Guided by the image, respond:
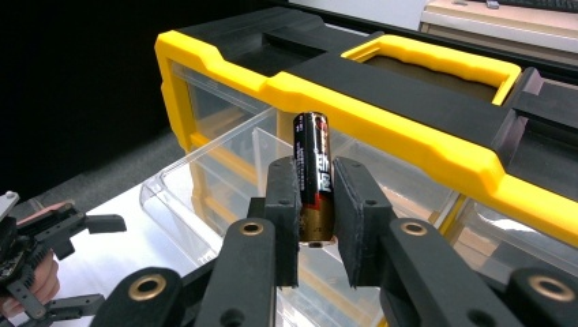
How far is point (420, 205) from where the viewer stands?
16.9cm

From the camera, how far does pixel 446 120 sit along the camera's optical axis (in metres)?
0.149

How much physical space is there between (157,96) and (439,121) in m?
1.357

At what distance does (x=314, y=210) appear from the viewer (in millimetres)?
95

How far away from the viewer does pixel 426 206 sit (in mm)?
167

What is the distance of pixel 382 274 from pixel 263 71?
6.66 inches

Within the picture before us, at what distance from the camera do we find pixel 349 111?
15.8 cm

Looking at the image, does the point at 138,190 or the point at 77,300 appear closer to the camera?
the point at 77,300

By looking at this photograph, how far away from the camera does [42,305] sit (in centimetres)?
27.0

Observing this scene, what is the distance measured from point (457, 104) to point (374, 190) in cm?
11.3

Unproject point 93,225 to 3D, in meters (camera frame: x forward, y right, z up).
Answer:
(0.341, -0.226, -0.072)

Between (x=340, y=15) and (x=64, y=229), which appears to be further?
(x=340, y=15)

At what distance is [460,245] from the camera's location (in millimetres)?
164

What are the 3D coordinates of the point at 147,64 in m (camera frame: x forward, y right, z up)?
(1.203, -0.572, 0.403)

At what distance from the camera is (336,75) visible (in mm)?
188

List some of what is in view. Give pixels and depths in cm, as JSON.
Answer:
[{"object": "battery", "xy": [314, 175], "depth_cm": 10.1}]

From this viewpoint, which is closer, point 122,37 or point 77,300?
point 77,300

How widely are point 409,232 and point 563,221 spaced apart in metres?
0.089
